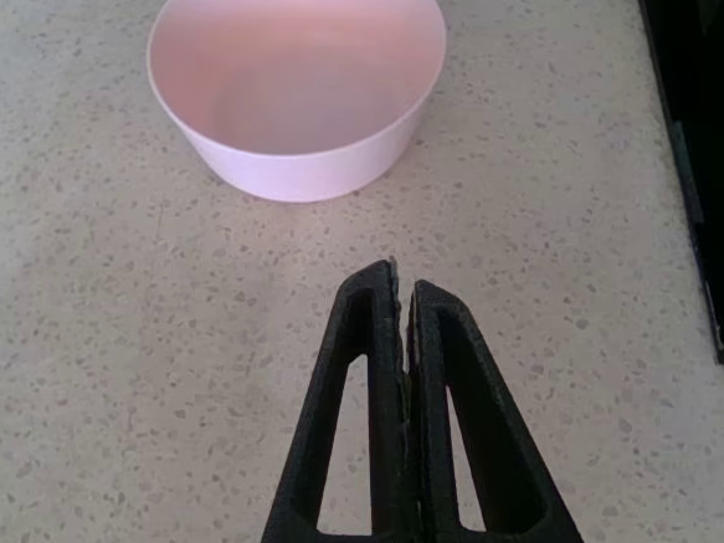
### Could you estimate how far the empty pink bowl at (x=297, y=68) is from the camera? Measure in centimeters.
38.6 cm.

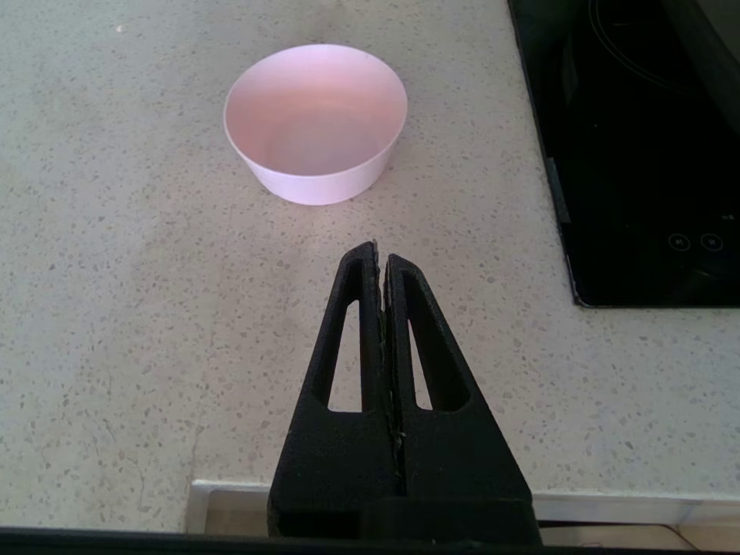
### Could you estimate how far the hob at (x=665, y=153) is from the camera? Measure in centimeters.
36.8 cm.

